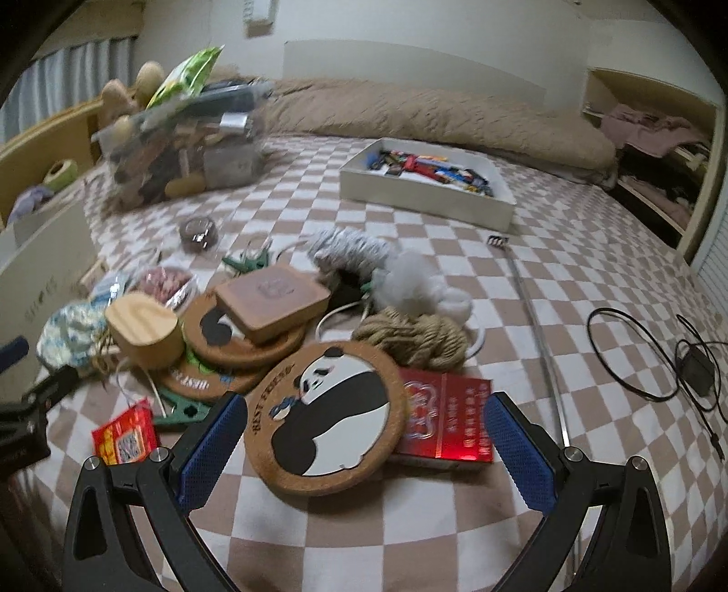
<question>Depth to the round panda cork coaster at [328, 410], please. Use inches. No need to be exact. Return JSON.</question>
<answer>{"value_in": 5}</answer>
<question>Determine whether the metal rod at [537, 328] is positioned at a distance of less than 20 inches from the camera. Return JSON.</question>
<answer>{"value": true}</answer>
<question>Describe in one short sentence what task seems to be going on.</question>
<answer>A gripper seems to be picking up or sorting items from a pile of small objects on a checked cloth.</answer>
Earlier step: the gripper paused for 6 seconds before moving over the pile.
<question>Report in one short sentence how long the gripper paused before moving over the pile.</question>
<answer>The gripper paused for 6 seconds.</answer>
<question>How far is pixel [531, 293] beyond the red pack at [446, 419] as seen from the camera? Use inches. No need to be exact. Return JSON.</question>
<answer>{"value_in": 5}</answer>
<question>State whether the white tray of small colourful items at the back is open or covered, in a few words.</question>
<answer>Open at the top</answer>
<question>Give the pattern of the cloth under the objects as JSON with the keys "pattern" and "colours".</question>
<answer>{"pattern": "checked", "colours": ["brown", "white"]}</answer>
